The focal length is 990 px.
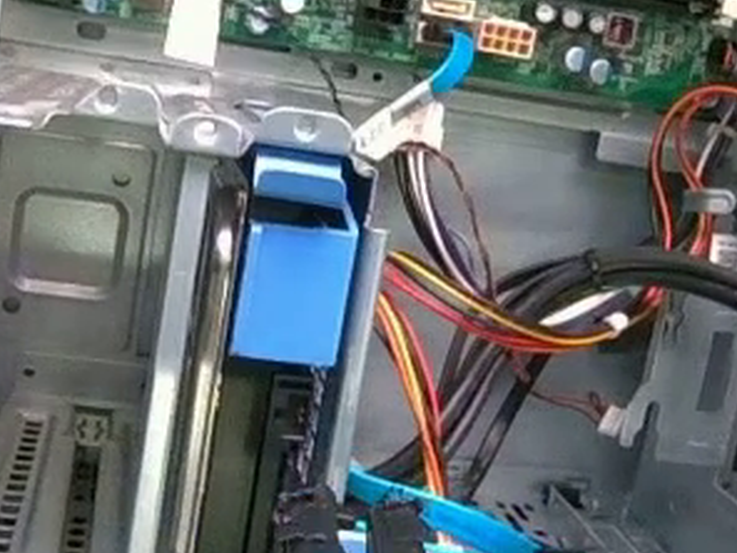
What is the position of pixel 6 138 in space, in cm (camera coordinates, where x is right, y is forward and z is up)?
(-12.4, 32.5, 4.7)

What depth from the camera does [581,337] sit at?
32.0 centimetres

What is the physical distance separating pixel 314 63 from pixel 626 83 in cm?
11.1

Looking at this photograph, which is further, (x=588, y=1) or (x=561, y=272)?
(x=588, y=1)

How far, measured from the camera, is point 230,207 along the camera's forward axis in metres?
0.194

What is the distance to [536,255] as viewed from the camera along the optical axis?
0.376 m

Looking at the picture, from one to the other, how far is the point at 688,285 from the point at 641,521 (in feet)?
0.405

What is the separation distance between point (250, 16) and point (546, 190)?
0.421 feet

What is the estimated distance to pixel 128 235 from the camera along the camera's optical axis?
1.122ft

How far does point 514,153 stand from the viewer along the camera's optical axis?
1.189ft

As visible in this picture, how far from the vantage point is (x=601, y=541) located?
372 millimetres

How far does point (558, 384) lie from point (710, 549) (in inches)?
3.06

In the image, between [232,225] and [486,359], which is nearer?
[232,225]

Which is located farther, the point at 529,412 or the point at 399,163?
the point at 529,412

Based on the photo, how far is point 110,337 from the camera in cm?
35.0

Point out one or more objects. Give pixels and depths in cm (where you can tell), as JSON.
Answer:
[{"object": "blue data cable", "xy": [489, 531]}, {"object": "disk", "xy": [300, 275], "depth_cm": 19.2}]

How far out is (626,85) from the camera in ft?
1.161

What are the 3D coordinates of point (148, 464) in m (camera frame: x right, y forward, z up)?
(-0.044, 0.198, -0.037)
